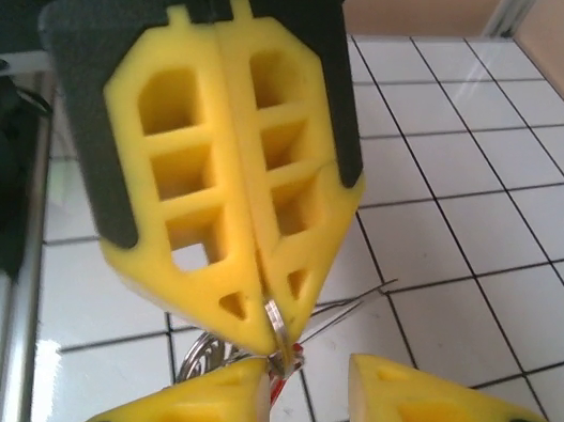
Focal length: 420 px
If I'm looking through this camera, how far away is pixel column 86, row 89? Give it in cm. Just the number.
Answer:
6.5
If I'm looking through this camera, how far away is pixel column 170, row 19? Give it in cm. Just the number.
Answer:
6.9
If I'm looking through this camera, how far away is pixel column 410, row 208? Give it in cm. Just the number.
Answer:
46.2
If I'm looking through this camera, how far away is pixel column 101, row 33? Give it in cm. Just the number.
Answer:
6.6
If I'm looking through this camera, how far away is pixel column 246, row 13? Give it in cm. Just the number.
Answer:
7.3
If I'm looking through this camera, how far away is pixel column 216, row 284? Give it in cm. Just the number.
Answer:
7.5
